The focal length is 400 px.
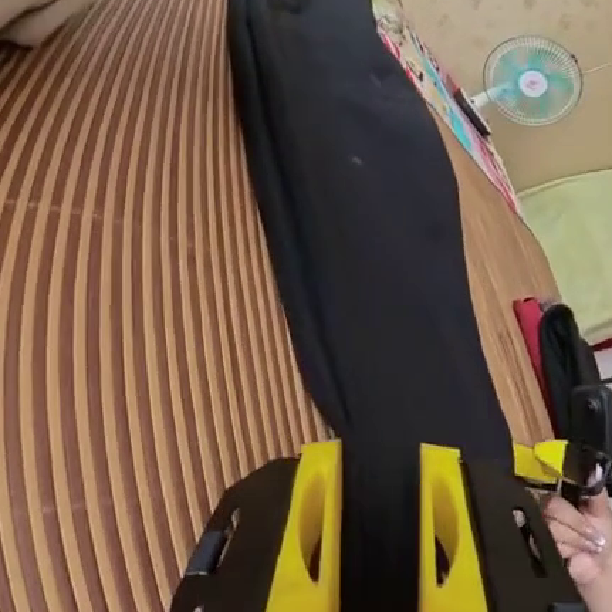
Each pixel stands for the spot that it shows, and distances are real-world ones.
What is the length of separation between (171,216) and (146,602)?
176mm

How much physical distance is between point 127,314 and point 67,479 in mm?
71

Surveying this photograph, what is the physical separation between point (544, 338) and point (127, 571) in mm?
809

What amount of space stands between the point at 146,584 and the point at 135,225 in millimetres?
155

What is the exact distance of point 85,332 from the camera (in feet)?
0.49

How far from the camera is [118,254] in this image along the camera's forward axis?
0.18 meters

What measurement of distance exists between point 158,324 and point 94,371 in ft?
0.12

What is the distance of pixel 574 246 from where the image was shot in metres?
2.31

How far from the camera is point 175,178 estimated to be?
22.6 centimetres

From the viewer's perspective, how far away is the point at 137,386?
151 millimetres

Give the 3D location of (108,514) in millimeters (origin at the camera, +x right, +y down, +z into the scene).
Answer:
(-71, 63, 117)

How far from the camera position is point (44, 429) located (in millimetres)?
119

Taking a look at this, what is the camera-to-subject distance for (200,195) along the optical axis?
9.23 inches

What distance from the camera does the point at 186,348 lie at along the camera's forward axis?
17.7 cm

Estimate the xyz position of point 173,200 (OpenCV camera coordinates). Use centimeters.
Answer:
(-7.0, -5.9, 21.7)

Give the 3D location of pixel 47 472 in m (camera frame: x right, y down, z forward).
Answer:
(-0.087, 0.045, 0.112)

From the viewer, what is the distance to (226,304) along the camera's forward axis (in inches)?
8.18

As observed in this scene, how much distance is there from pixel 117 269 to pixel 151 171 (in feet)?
0.23
